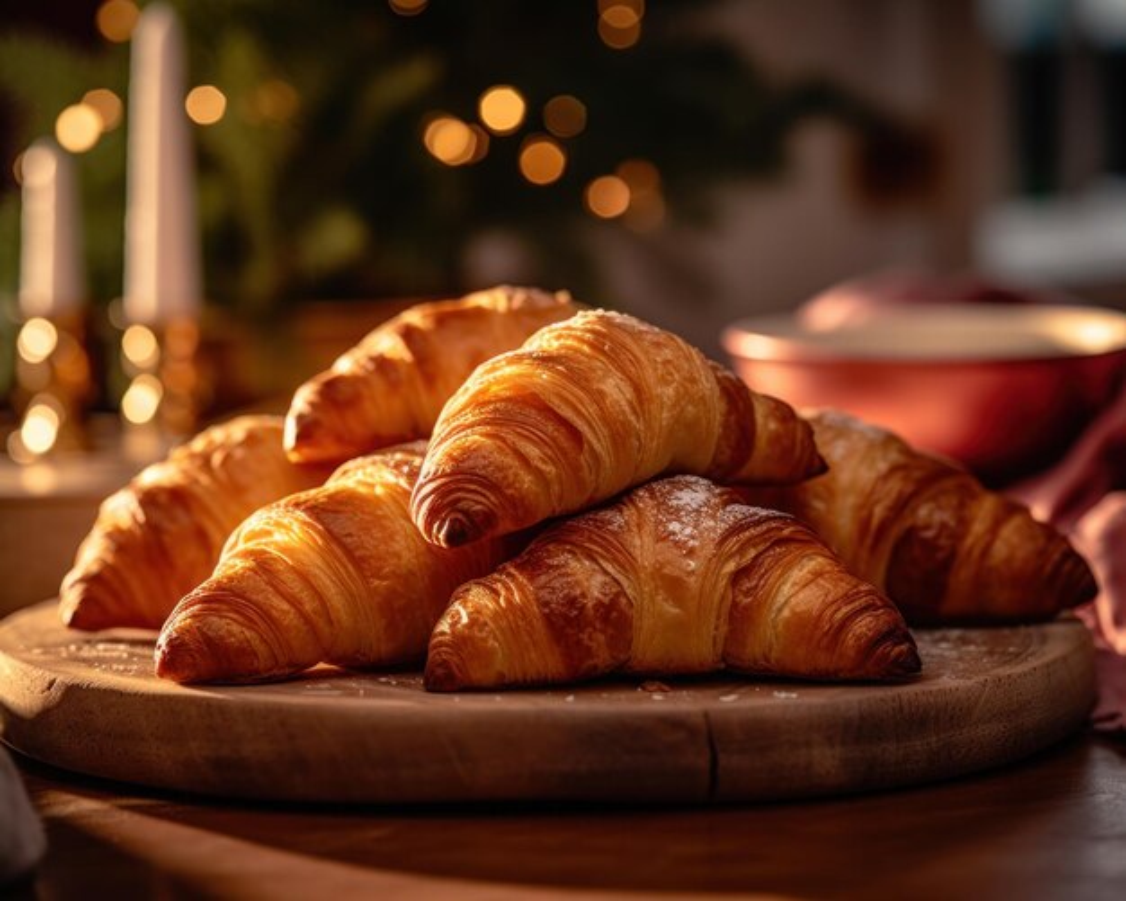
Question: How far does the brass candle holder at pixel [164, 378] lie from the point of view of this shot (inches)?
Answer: That's 54.6 in.

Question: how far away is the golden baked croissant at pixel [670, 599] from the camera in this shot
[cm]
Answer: 84.1 cm, roughly.

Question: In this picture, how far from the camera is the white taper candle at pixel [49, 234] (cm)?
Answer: Close to 141.8 cm.

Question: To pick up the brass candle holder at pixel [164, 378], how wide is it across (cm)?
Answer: Approximately 3.8 cm.

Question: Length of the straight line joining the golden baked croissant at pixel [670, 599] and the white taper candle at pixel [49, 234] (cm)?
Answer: Around 65.9 cm, point to point.

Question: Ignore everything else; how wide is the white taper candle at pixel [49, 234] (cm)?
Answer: Something like 2.9 cm.

